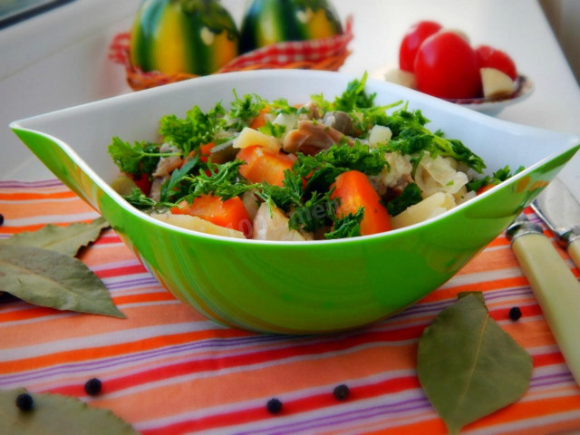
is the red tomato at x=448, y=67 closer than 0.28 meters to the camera no
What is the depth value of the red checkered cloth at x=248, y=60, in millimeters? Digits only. 674
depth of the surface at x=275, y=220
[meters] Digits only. 0.422
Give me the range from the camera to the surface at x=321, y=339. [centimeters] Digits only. 44.2
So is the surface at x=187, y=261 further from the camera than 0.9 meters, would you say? no
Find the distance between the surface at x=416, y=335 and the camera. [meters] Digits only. 0.441
